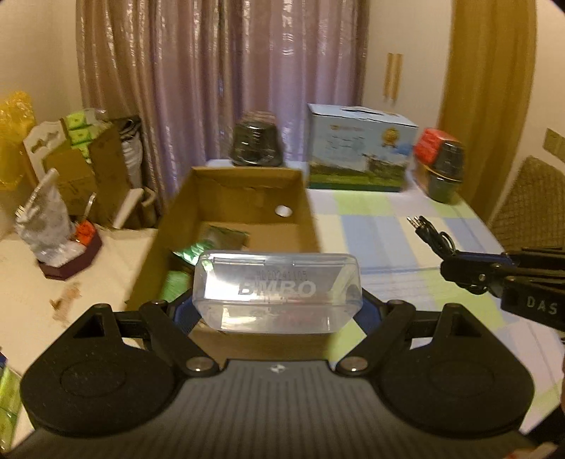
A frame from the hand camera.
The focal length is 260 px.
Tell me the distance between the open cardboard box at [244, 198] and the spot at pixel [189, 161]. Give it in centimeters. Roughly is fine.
Approximately 128 cm.

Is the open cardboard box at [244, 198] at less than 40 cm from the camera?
No.

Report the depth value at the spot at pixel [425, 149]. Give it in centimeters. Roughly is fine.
Looks like 64 cm.

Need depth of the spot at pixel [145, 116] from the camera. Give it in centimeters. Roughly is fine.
Maybe 135 cm.

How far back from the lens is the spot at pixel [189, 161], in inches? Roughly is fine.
About 64 in.

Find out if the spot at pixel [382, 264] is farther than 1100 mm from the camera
No.

